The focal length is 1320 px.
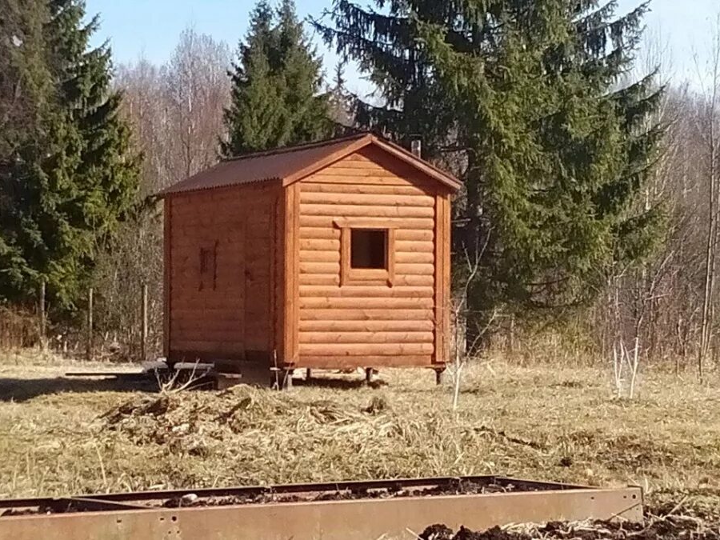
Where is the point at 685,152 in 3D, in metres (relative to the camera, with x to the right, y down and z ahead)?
(11.58, -4.19, 46.97)

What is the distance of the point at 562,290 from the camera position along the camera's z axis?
28359 millimetres

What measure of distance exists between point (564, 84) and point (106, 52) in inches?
415

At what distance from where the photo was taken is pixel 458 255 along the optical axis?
93.5 ft

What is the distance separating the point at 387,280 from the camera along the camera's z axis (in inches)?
754

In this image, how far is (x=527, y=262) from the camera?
89.8 feet

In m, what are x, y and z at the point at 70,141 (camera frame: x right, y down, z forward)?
(-6.43, -2.86, 29.31)

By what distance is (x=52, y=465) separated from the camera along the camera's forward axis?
36.0 ft

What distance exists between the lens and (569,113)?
89.4 ft

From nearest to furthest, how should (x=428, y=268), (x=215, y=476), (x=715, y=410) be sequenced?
(x=215, y=476) < (x=715, y=410) < (x=428, y=268)

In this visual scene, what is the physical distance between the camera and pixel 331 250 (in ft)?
61.6

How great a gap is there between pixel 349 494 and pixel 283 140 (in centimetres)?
2459

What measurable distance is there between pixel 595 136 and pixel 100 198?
11027 mm

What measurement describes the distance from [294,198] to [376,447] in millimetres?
7196

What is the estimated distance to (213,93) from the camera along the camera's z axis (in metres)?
57.0

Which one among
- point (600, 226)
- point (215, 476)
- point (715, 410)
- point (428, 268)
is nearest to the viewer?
point (215, 476)

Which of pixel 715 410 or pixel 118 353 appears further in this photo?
pixel 118 353

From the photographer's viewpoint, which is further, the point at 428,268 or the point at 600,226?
the point at 600,226

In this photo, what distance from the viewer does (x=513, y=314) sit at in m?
28.2

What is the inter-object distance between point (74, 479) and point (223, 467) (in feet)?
4.36

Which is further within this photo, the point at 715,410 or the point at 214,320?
the point at 214,320

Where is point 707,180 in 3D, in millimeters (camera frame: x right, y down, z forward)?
(11480, -2959, 43562)

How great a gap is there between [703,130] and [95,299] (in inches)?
1063
